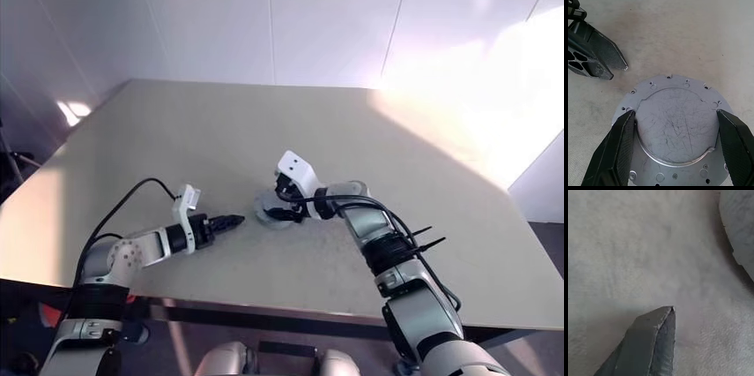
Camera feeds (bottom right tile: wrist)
Give me the depth of the point at (685, 305).
121mm
What's the distance to the point at (646, 272) from the camera position?
118mm
From where this photo was taken, how far away is the point at (698, 318)?
121mm
How far is the point at (696, 374) from where the picture was taken?
110mm
Can you tell how far the point at (699, 320) is from the camera?
121mm
Say whether the point at (657, 246) is located less than 69mm from the camera that shot this. (Y/N)
N
